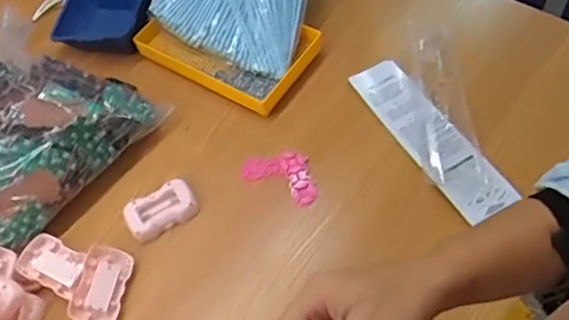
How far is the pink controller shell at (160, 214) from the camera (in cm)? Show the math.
Opposite edges: (127, 227), (193, 193)
Actual span: about 9.3 cm
Span in the image = sqrt((193 - 127)^2 + (227 - 193)^2) = 74 px
Focal length: about 560 px
Depth = focal length * actual span / span in the image = 560 * 9.3 / 74 = 70.4 cm
